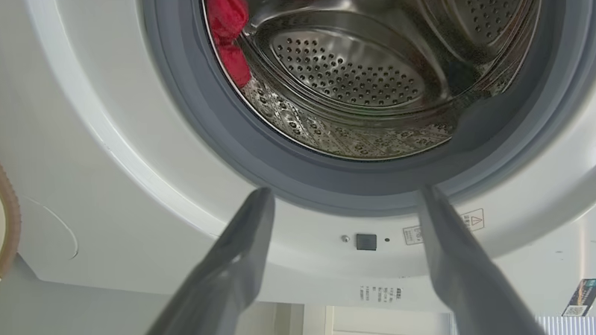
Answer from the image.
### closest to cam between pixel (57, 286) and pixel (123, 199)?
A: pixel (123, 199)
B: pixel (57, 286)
A: pixel (123, 199)

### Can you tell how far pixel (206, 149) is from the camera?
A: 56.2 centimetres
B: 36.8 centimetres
B: 36.8 centimetres

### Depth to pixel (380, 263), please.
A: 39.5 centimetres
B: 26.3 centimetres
A: 39.5 centimetres

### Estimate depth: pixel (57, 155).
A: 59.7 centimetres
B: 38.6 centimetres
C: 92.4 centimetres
B: 38.6 centimetres

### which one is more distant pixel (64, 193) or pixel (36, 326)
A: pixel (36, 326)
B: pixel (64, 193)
A: pixel (36, 326)

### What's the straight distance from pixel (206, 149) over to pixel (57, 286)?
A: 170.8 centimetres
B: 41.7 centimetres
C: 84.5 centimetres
B: 41.7 centimetres

